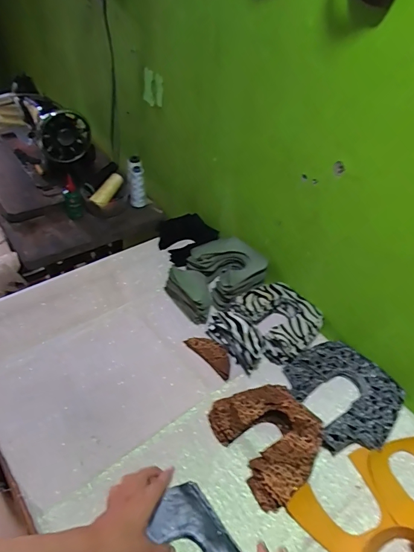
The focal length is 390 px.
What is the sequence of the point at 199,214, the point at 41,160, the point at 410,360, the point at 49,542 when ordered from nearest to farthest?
the point at 49,542, the point at 410,360, the point at 199,214, the point at 41,160

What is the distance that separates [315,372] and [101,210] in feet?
2.287

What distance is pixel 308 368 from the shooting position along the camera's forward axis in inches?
29.33

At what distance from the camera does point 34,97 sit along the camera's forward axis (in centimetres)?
114.6

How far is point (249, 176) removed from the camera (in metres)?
0.862

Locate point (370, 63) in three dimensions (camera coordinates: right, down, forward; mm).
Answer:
(230, -299, 552)

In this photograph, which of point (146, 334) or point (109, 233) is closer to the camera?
point (146, 334)

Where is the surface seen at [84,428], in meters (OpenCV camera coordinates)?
(-0.206, 0.255, 0.658)

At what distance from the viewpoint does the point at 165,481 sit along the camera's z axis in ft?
1.870

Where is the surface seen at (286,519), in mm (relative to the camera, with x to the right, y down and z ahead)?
(115, 353, 570)

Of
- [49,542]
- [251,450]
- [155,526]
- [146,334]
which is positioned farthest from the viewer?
[146,334]

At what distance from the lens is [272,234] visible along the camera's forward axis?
0.886 meters

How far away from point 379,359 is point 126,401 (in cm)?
47.9

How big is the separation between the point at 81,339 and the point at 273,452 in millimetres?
421

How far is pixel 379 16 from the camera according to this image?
0.511 m

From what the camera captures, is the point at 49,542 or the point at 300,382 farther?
the point at 300,382

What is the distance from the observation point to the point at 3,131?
4.580 feet

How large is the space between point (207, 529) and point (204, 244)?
56.6 centimetres

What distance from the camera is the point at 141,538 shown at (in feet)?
1.579

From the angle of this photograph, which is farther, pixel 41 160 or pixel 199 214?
pixel 41 160

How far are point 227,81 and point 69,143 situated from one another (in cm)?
46.5

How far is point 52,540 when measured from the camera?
44.2cm

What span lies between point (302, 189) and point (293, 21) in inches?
11.08
